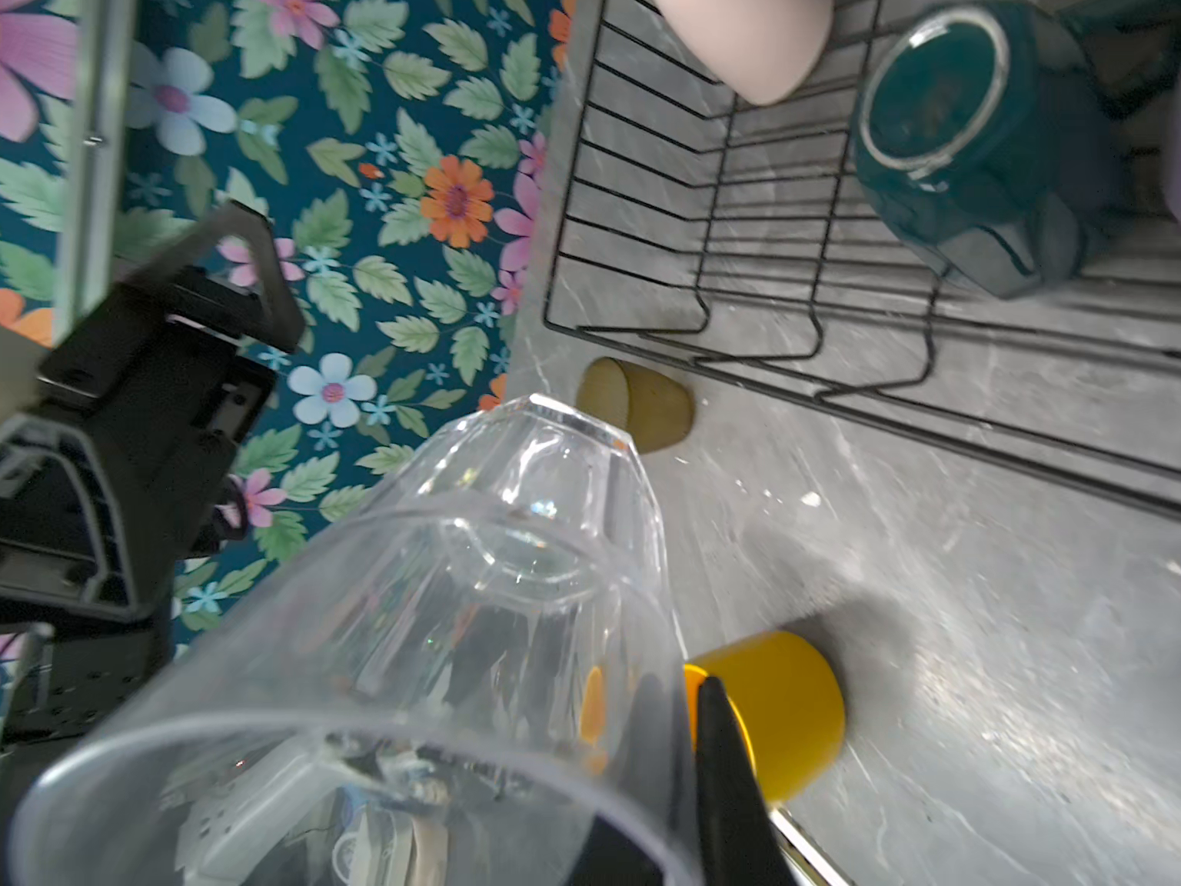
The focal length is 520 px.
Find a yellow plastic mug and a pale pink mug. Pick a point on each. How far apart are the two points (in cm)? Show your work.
Yellow plastic mug: at (773, 669), depth ≈ 30.6 cm
Pale pink mug: at (746, 12), depth ≈ 30.3 cm
Offset in the image plane ≈ 36.1 cm
Depth offset = 30.6 - 30.3 = 0.3 cm
Straight-line distance = sqrt(offset in the image plane^2 + depth offset^2) = sqrt(36.1^2 + 0.3^2) = 36.1 cm
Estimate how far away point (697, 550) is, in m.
0.418
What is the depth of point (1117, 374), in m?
0.238
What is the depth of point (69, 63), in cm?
44.2
